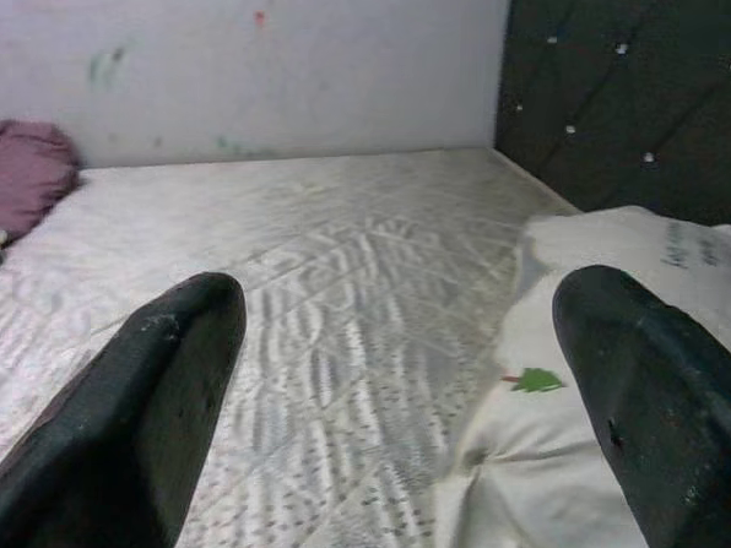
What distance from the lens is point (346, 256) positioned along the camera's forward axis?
3.197ft

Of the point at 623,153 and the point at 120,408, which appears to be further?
the point at 623,153

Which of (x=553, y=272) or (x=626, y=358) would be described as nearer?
(x=626, y=358)

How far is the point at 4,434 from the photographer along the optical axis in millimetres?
599

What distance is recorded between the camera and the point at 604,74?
1.02 meters

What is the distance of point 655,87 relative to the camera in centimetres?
88.8

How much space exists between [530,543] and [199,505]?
0.32 meters

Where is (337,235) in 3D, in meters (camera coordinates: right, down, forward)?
(-0.058, -0.080, 1.050)

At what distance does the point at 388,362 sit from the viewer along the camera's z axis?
2.320ft

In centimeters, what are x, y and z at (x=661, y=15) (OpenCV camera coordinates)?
(51.7, -45.2, 86.2)

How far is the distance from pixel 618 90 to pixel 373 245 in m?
0.58

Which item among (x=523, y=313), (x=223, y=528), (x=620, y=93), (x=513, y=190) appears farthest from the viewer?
(x=513, y=190)

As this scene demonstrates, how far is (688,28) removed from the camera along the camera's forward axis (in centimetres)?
81.1

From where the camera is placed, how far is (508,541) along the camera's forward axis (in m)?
0.46

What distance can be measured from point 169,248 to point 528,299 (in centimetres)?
71.6

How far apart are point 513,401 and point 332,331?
0.35 m

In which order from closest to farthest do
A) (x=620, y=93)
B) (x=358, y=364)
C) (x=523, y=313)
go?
(x=523, y=313) → (x=358, y=364) → (x=620, y=93)

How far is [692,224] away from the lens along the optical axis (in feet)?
2.36

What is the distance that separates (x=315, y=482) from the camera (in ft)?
1.77

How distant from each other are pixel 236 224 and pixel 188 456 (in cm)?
106.4

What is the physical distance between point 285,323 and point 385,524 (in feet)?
1.20

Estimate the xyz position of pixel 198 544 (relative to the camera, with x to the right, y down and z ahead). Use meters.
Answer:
(-0.160, 0.259, 0.481)
